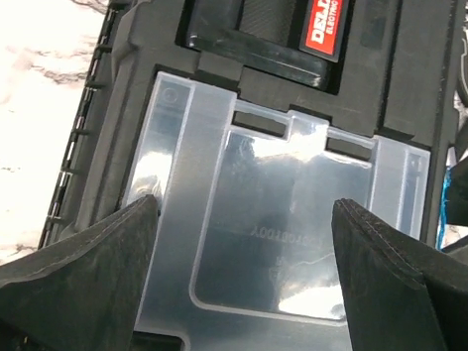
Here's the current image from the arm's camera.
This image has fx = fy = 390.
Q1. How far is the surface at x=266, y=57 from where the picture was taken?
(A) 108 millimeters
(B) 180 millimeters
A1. B

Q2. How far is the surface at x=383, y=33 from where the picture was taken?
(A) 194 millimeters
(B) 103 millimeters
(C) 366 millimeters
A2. A

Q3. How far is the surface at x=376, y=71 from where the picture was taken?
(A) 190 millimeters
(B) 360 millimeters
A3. A

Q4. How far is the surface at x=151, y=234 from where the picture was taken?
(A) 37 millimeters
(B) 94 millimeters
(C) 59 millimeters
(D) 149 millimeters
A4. D

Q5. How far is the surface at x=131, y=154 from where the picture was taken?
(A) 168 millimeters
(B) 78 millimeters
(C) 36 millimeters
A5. A

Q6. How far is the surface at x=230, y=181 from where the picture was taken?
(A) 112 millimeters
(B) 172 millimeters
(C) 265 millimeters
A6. B

